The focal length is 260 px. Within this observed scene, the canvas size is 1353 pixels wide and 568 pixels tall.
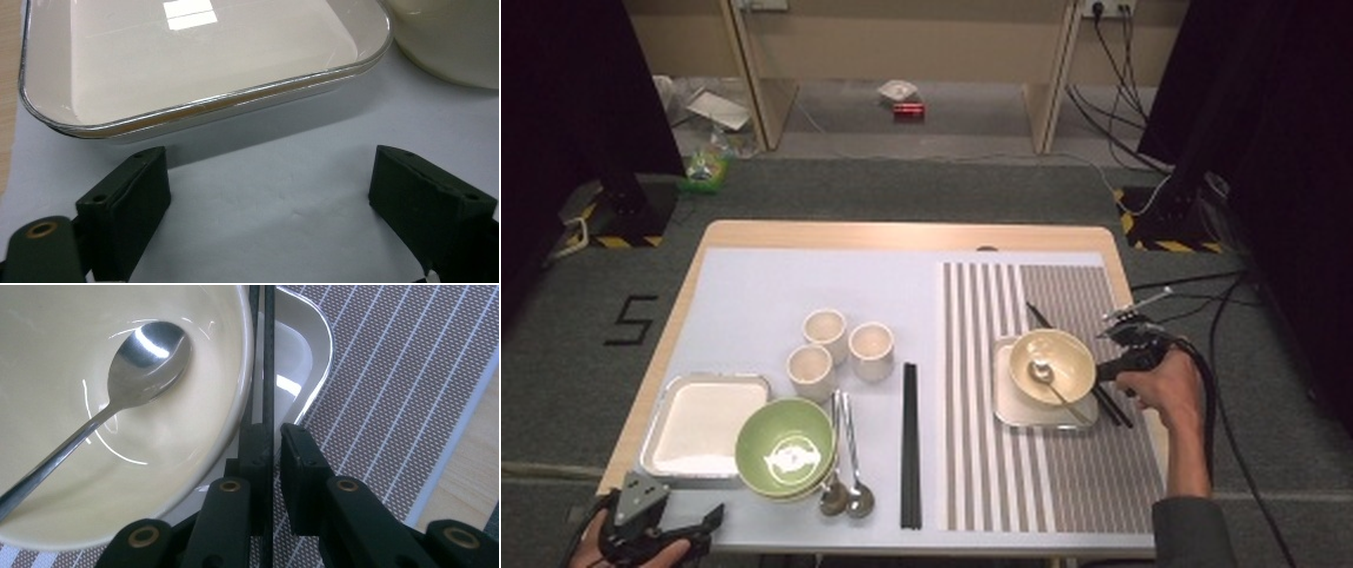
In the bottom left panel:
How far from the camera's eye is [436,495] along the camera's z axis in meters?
0.14

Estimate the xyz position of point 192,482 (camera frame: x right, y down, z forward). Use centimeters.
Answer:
(-1.4, 1.3, 6.1)

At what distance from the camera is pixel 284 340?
14.1cm

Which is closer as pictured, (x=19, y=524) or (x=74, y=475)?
(x=19, y=524)

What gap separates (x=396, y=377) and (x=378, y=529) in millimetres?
107

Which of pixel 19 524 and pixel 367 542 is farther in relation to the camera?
pixel 19 524

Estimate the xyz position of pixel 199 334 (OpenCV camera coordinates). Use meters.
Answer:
(-0.025, -0.046, 0.127)

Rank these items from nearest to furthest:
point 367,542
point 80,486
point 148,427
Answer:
point 367,542, point 80,486, point 148,427

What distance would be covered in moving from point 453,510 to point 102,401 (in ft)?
0.65

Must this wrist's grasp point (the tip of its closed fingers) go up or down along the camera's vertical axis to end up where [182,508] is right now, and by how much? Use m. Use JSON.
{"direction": "down", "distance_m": 0.035}

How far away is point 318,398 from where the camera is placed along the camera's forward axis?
0.14m

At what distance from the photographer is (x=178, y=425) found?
0.436ft

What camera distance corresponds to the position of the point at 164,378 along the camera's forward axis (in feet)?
0.41

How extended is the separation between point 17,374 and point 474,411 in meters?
0.23

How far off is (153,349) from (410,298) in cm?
13.8

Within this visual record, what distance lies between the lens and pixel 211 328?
0.12 m

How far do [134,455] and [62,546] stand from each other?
6.1cm

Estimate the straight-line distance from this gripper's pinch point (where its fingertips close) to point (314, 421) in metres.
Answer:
0.04

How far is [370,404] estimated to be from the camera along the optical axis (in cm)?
13.5

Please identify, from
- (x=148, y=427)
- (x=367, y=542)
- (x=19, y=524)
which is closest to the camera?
(x=367, y=542)

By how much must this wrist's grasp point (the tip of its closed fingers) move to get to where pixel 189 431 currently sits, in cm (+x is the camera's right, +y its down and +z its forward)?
(-4.0, -0.4, 1.9)

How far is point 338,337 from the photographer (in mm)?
141

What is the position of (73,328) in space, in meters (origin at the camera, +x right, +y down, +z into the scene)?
(-0.087, -0.049, 0.125)

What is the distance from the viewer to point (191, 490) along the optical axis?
0.06m

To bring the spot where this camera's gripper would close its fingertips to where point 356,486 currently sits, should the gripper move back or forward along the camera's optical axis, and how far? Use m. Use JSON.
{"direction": "back", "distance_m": 0.044}

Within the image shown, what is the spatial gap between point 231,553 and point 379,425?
114 mm
